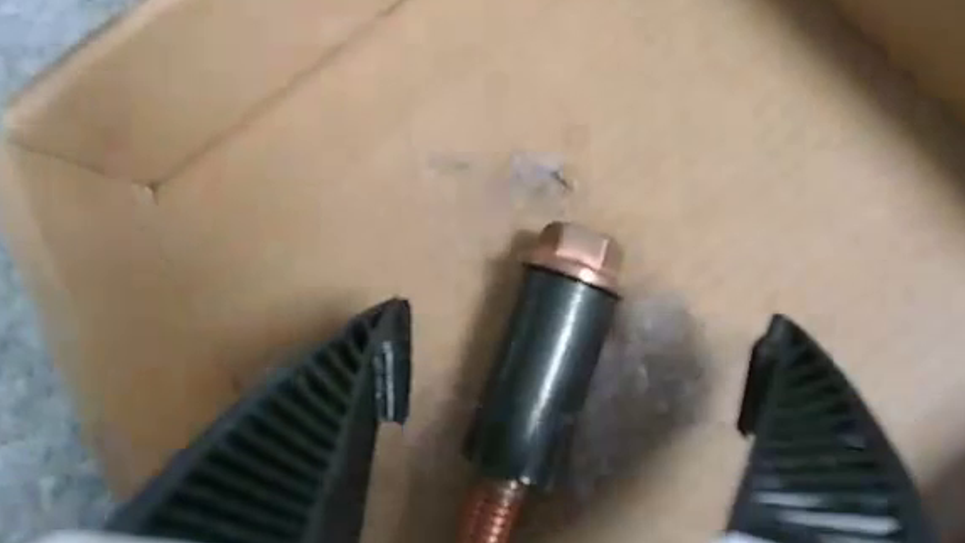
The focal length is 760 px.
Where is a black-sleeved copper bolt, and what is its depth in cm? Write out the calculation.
Pixel: (517, 444)
Endpoints: (483, 395), (575, 424)
Span in pixels = sqrt((575 - 483)**2 + (424 - 395)**2) = 96 px
True span ~ 1.6 cm
Depth = focal length * true span / span in pixels = 760 * 1.6 / 96 = 12.7 cm
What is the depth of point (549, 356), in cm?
12.9
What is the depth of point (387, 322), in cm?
11.6
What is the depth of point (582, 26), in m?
0.16
